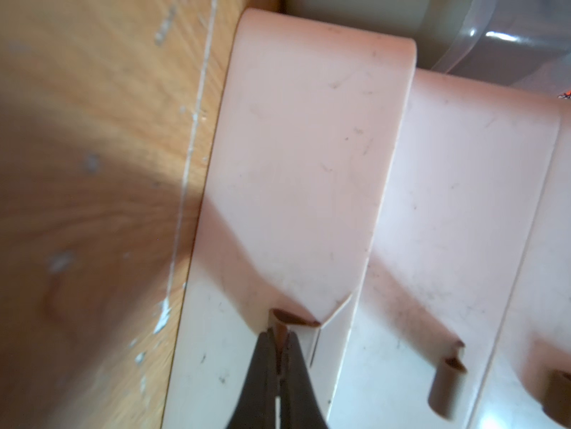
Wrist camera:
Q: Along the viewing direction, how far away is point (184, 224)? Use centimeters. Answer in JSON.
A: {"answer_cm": 9.0}
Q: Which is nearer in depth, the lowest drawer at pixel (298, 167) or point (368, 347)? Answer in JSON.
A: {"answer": "lowest drawer at pixel (298, 167)"}
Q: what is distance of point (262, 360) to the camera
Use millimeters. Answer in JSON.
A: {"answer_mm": 77}
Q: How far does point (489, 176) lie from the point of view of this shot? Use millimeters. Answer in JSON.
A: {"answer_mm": 106}
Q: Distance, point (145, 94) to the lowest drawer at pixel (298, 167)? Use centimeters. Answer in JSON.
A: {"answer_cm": 5.4}
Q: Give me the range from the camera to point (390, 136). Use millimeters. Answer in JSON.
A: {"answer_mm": 88}
